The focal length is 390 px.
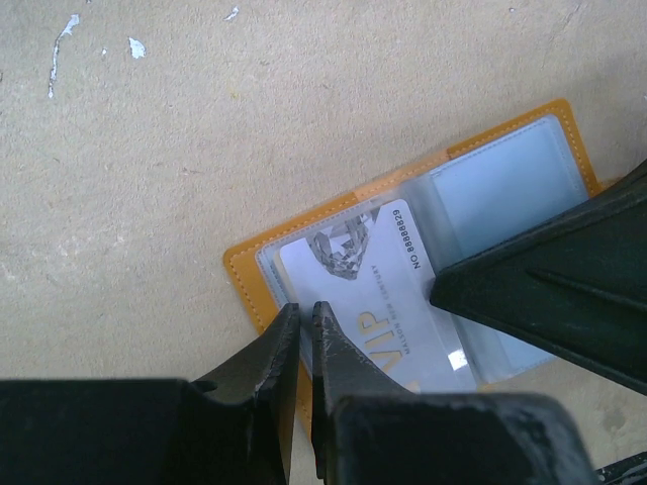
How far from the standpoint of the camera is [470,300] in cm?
14.6

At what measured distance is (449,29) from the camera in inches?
6.34

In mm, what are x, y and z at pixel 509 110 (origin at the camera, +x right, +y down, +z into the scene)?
(78, -59, 170)

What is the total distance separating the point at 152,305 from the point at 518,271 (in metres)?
0.134

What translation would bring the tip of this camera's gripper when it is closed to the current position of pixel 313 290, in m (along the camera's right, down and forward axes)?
(0.002, -0.007, 0.008)

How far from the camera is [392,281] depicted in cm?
15.8

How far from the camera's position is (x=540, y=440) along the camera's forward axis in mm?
30

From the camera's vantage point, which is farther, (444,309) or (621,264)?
(444,309)

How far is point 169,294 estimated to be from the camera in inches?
5.84

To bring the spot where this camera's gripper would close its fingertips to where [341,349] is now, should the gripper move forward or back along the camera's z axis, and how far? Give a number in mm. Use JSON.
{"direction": "back", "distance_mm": 52}

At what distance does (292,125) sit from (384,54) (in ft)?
0.156

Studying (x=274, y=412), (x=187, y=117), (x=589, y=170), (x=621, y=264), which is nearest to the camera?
(x=274, y=412)

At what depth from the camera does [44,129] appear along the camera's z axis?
135 mm

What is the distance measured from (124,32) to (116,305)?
9.8 centimetres

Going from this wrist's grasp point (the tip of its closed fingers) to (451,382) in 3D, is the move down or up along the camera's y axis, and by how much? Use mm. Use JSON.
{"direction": "down", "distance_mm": 34}

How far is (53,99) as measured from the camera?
0.135 metres

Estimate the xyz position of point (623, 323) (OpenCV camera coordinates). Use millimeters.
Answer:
(92, 24, 122)

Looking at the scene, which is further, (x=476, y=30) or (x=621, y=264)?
(x=476, y=30)

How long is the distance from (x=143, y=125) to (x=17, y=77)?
4.2 centimetres

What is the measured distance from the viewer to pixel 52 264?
0.139 metres

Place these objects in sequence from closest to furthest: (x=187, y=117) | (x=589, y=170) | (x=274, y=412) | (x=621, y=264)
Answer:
(x=274, y=412) → (x=621, y=264) → (x=187, y=117) → (x=589, y=170)

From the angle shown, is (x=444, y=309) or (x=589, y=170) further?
(x=589, y=170)

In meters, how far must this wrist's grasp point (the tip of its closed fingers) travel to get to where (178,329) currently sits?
0.050

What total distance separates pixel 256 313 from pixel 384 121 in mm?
93

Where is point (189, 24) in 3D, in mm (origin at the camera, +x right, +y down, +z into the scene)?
(-50, -80, 141)

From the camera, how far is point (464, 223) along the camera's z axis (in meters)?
0.163

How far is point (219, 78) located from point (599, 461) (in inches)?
9.99
